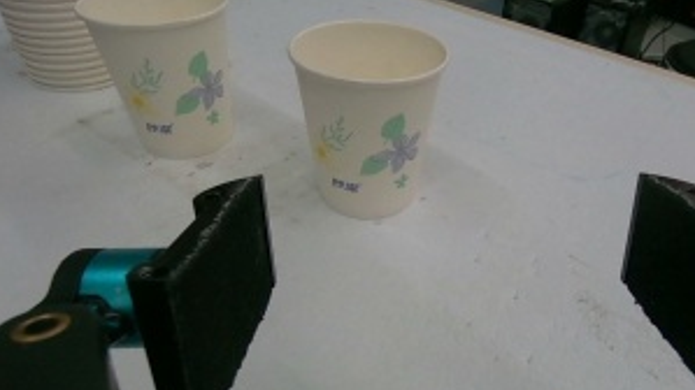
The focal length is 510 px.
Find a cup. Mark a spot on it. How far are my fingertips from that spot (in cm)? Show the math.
Where the fingertips would meet: at (448, 263), depth ≈ 11.2 cm
Cup: at (370, 66), depth ≈ 26.2 cm
Ahead = object depth − fingertip depth = 26.2 − 11.2 = 15.0 cm
Right of the fingertips ≈ -2.8 cm
Down from the fingertips ≈ -9.4 cm
Distance = √(ahead² + right² + down²) = √(15.0² + (-2.8)² + (-9.4)²) = 17.9 cm
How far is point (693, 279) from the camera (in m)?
0.09
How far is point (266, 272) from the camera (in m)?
0.12
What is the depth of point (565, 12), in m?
1.57
